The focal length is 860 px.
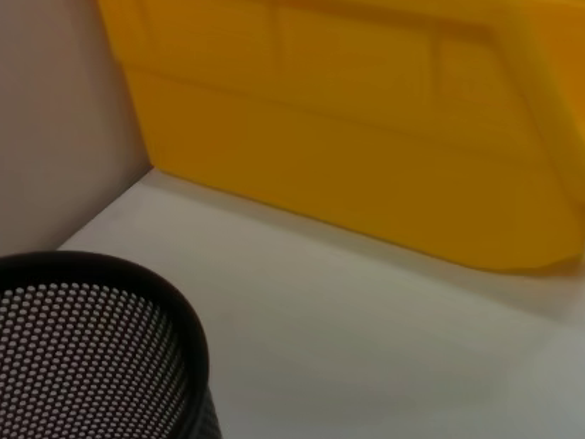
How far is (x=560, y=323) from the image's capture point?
30.3 cm

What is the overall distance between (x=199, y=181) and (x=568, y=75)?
0.558ft

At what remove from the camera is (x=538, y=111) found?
0.859ft

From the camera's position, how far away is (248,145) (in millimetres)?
352

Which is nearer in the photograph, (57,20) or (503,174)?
(503,174)

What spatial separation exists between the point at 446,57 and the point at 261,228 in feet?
0.412

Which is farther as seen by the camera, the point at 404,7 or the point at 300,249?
the point at 300,249

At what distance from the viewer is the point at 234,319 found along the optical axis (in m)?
0.324

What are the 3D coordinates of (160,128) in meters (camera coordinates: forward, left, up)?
(0.379, 0.057, 0.039)

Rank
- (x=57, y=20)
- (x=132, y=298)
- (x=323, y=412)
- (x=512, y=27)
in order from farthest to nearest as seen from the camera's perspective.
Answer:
1. (x=57, y=20)
2. (x=323, y=412)
3. (x=512, y=27)
4. (x=132, y=298)

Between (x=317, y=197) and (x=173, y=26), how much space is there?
8.6cm

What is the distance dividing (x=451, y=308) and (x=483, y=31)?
0.350ft

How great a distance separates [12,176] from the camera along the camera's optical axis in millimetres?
345

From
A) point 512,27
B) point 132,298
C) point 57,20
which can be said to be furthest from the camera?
point 57,20

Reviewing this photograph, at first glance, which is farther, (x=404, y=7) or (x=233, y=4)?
(x=233, y=4)

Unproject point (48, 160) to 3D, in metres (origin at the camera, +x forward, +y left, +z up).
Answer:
(0.359, 0.099, 0.024)

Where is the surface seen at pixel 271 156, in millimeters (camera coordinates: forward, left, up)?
(349, 9, 25)

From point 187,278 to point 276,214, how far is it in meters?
0.051

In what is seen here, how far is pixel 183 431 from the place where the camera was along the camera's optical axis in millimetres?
155

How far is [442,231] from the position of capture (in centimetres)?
32.2

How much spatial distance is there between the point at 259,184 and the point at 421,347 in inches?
4.20

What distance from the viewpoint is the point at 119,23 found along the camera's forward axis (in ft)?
1.141

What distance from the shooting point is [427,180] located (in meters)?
0.309
